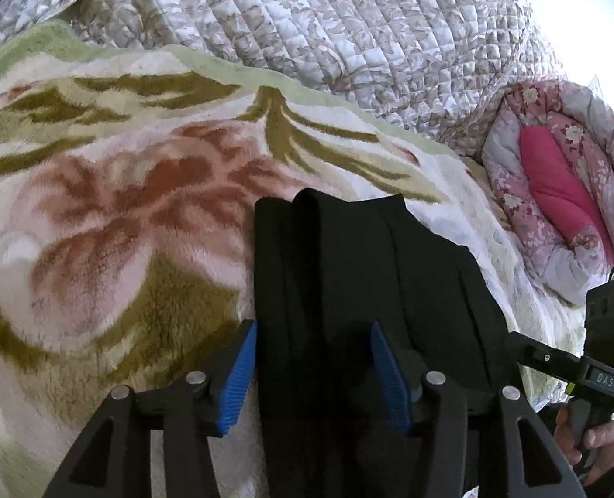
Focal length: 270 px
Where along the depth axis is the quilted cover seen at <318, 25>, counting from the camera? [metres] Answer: About 0.300 metres.
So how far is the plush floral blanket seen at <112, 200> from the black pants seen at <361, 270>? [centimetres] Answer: About 15.9 centimetres.
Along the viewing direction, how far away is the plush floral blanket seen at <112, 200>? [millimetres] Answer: About 137 millimetres.
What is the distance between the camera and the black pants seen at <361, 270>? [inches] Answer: About 5.5 inches.
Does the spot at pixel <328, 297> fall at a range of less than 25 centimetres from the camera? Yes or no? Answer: Yes.
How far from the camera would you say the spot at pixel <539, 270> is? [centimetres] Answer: About 34.9 centimetres.
